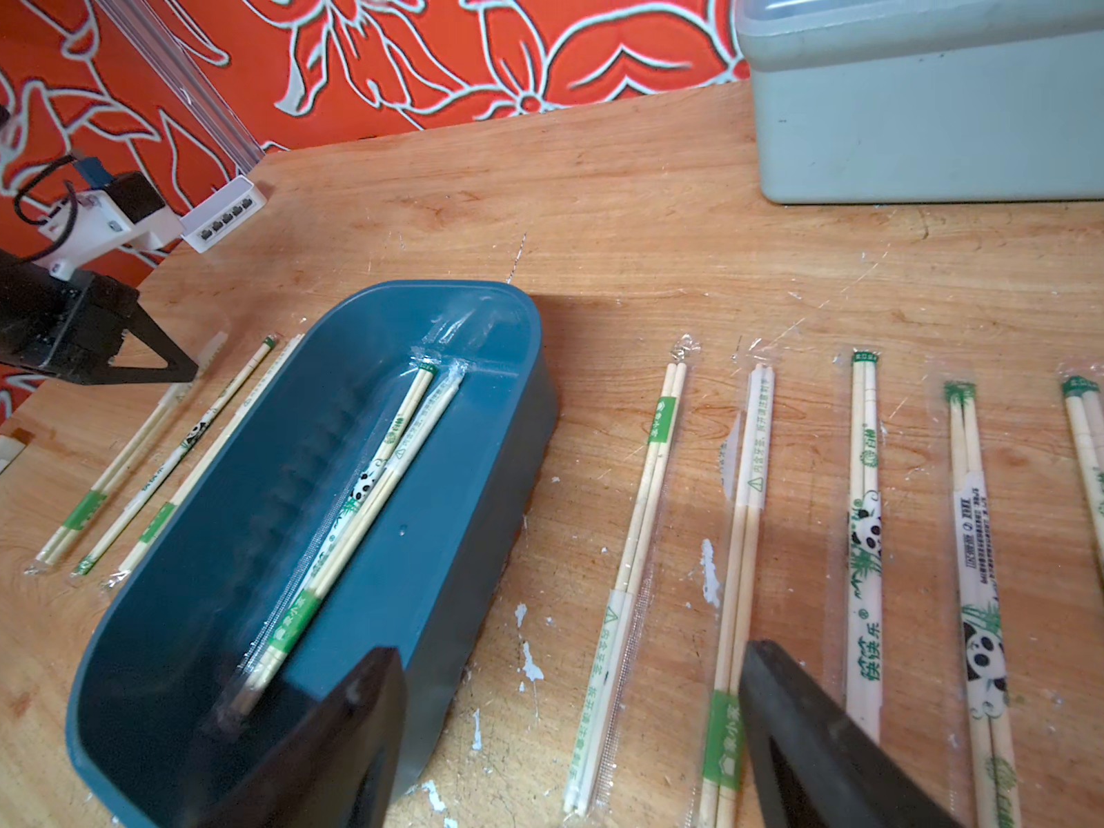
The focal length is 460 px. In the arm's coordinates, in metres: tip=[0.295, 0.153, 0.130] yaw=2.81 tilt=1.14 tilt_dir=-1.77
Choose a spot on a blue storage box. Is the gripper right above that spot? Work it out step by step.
Blue storage box: at (326, 392)
Spot straight below the gripper: (658, 726)
Error right in the image ≈ -0.189 m
Error up in the image ≈ 0.168 m
Image right, in the arm's axes = (cos(yaw), sin(yaw)) = (cos(2.81), sin(2.81)) = (-0.946, 0.326)
Image up, in the arm's axes = (-sin(yaw), cos(yaw)) = (-0.326, -0.946)
Move = error right × image right + error up × image up = -0.189 × (-0.946, 0.326) + 0.168 × (-0.326, -0.946) = (0.124, -0.221) m
Target = tip + move = (0.295, 0.153) + (0.124, -0.221) = (0.419, -0.068) m
Distance to move = √(0.124² + (-0.221)²) = 0.253 m
Lined up (within 0.02 m)? 0.253 ≥ 0.02, so no
